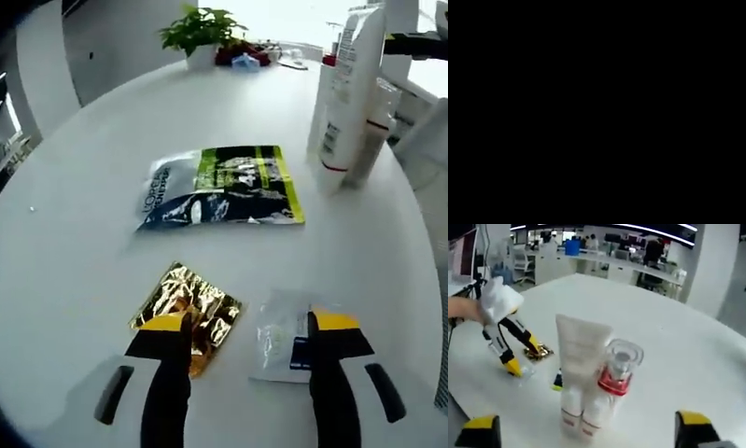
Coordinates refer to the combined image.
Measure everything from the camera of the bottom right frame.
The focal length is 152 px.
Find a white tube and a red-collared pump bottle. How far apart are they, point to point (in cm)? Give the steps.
White tube: at (579, 371), depth ≈ 18.0 cm
Red-collared pump bottle: at (607, 386), depth ≈ 16.5 cm
Difference across the image ≈ 3.6 cm
Depth difference = 18.0 − 16.5 = 1.5 cm
Straight-line distance = √(difference across the image² + depth difference²) = √(3.6² + 1.5²) = 3.9 cm
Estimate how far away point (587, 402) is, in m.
0.162
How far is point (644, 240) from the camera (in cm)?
349.8
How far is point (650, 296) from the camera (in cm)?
88.9
